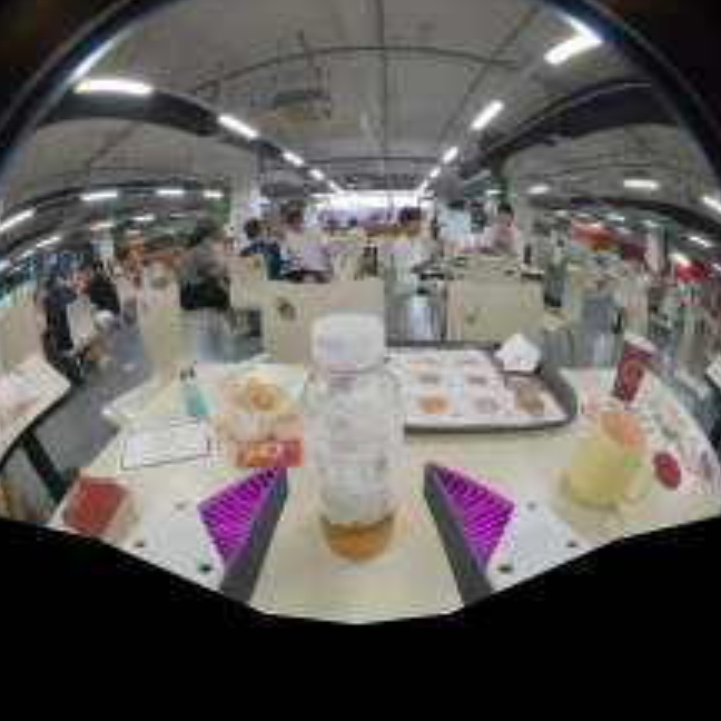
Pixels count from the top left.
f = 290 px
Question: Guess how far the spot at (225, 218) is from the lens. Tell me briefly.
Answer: Somewhere near 6.25 m.

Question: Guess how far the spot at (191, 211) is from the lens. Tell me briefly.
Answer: Somewhere near 5.84 m.

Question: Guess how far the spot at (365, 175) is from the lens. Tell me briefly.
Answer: Somewhere near 6.88 m.

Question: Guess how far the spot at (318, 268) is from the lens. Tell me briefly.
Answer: Somewhere near 3.14 m.

